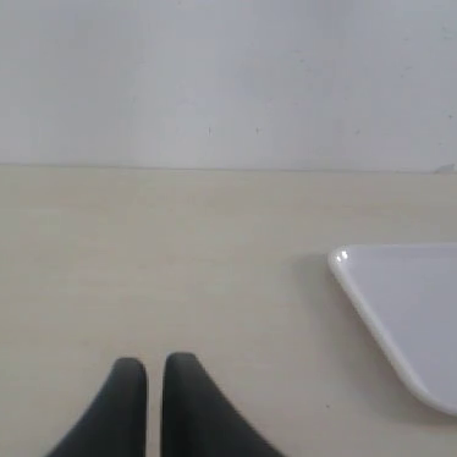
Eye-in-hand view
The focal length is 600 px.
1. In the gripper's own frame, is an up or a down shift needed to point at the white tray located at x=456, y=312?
down
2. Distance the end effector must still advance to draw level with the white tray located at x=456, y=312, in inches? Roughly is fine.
12
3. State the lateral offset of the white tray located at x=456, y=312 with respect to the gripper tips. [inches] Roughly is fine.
right 9
